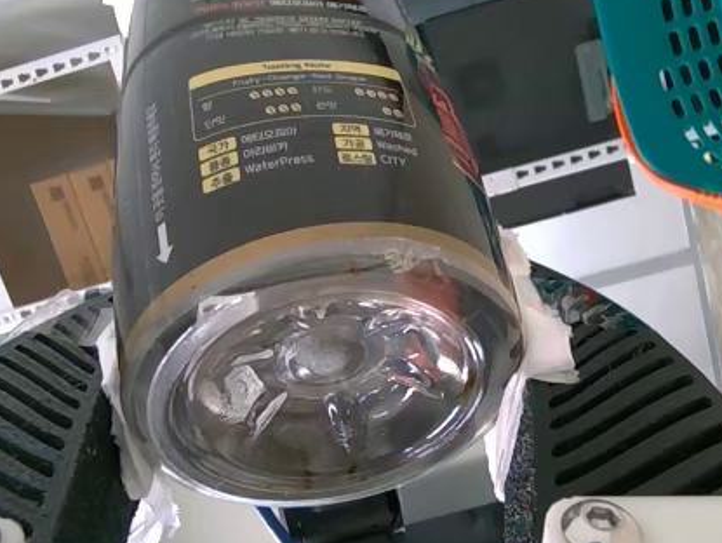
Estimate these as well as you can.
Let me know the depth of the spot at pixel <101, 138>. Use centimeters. It's roughly 171.3 centimeters from the lens.
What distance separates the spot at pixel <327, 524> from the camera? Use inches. About 14.4 inches from the camera.
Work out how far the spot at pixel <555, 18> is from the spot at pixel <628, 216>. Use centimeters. Best guess: 158.2 centimeters.
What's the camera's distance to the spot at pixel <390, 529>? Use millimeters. Roughly 376 millimeters from the viewpoint.
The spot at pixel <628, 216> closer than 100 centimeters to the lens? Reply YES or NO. NO
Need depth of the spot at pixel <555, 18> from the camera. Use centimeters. 106.8 centimeters or so.
